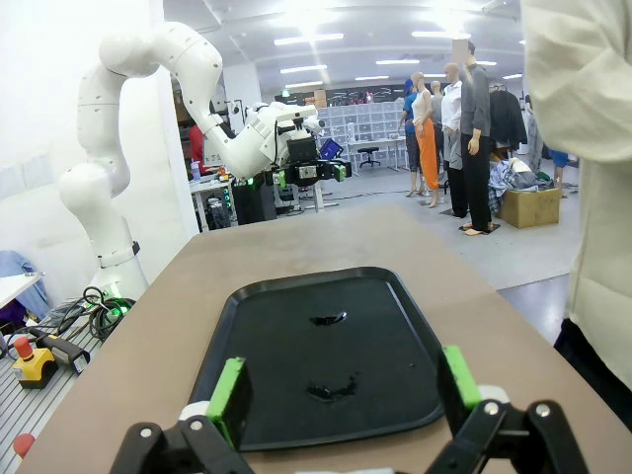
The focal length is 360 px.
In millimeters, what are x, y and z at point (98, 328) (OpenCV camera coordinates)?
(-485, 184, 716)

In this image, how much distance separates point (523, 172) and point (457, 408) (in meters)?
3.776

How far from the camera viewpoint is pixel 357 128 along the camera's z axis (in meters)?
5.341

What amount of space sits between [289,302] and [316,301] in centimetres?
4.1

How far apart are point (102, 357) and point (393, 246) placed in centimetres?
52.2

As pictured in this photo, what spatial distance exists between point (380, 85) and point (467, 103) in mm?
2941

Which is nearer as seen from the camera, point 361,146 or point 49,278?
point 49,278

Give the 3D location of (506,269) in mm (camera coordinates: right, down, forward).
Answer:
(1424, 151, 2348)

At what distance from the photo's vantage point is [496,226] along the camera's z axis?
10.403ft

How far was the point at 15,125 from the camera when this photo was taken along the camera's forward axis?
1619 millimetres

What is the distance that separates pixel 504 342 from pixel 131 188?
6.365 feet

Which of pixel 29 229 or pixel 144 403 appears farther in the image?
pixel 29 229

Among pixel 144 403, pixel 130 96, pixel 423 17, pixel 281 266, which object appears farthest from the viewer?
pixel 423 17

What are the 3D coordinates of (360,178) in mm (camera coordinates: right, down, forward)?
(832, -1137, 5733)

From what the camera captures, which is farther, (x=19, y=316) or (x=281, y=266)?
(x=19, y=316)

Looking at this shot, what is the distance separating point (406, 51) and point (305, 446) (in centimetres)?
621.9

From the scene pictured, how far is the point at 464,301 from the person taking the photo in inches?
16.69

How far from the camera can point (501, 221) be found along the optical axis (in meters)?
3.325

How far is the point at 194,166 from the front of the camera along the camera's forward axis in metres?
3.897

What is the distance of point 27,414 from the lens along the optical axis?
1.531 feet

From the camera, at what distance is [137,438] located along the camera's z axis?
8.3 cm

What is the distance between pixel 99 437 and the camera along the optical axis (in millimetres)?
284

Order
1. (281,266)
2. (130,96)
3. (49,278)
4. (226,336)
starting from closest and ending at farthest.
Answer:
(226,336)
(281,266)
(130,96)
(49,278)
